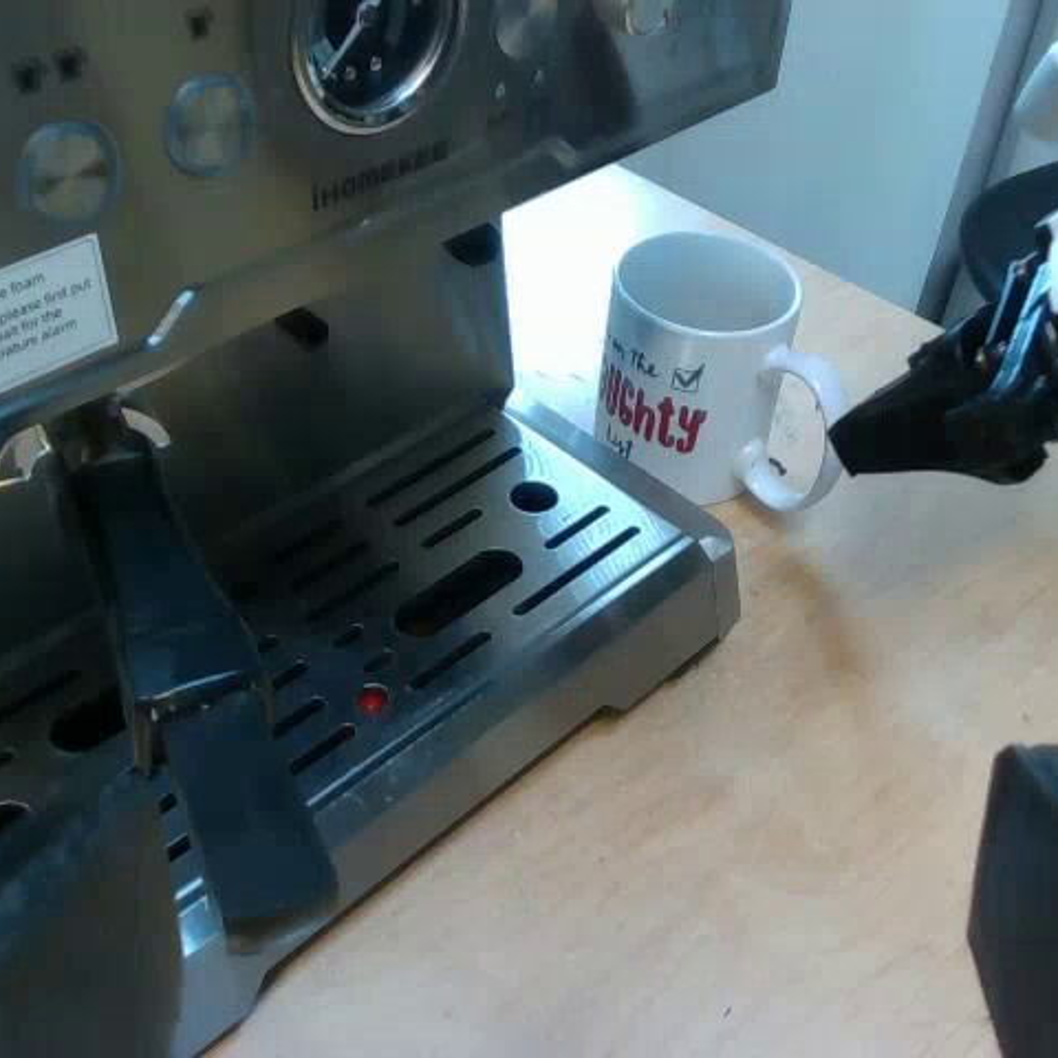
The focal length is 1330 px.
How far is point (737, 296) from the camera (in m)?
0.602
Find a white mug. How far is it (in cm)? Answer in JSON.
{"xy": [699, 364], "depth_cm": 54.3}
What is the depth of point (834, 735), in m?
0.510
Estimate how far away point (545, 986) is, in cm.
42.6
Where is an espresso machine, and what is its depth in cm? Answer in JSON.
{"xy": [258, 133], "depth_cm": 26.2}
